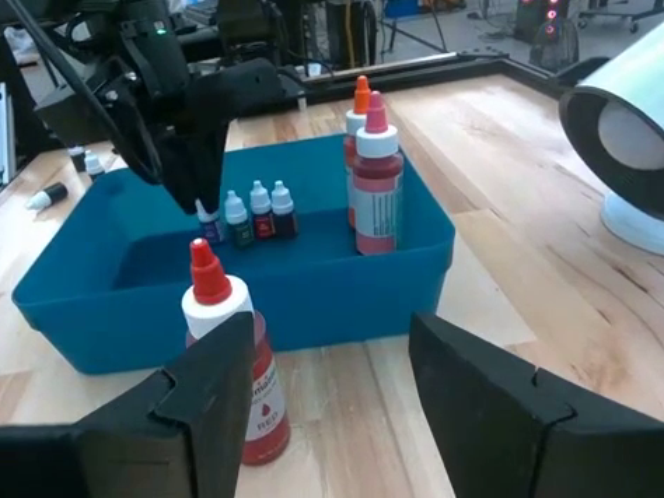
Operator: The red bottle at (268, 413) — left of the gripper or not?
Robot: Yes
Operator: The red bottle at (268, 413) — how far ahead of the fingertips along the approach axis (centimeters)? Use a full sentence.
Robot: Along the gripper's pointing direction, the red bottle at (268, 413) lies ahead of the fingertips by 7.3 cm.
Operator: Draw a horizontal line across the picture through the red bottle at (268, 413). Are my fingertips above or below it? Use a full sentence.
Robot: The fingertips appear above the red bottle at (268, 413) in the picture.
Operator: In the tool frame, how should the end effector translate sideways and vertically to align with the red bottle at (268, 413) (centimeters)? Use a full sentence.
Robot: To center the red bottle at (268, 413) on the tool axis, the gripper moves 1.9 cm to the left and 8.8 cm down.
